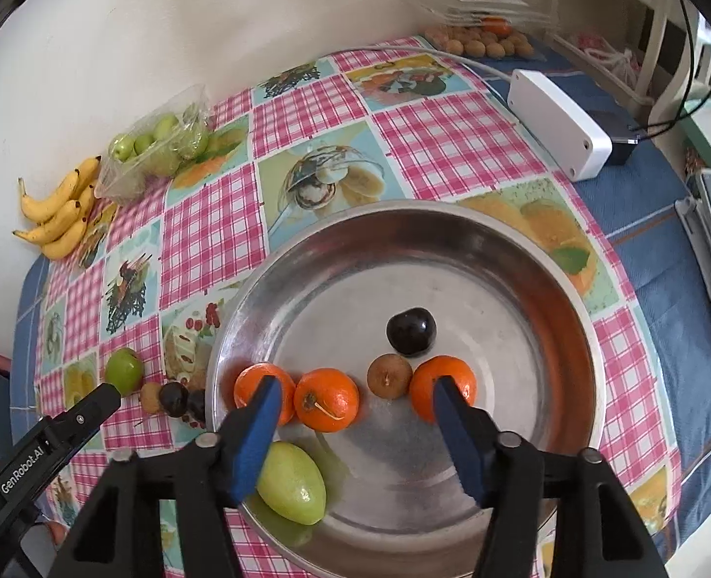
For the spot at 456,537 and the spot at 189,431, whose distance to the camera is larger? Answer: The spot at 189,431 sits farther back.
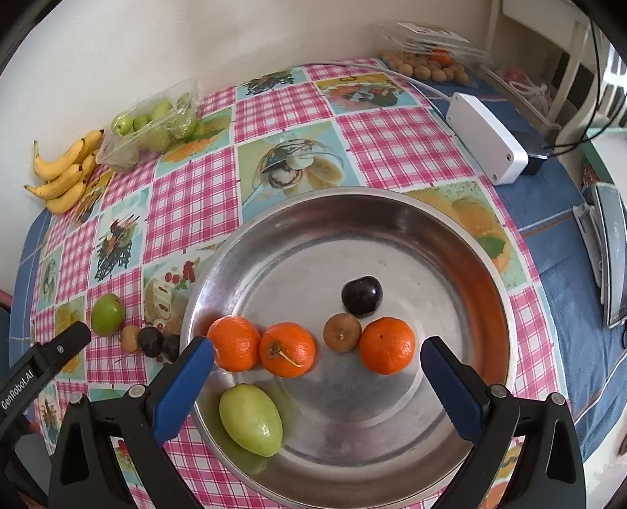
For the spot at 439,317 and the spot at 255,447, whose distance to the camera is larger? Answer: The spot at 439,317 sits farther back.
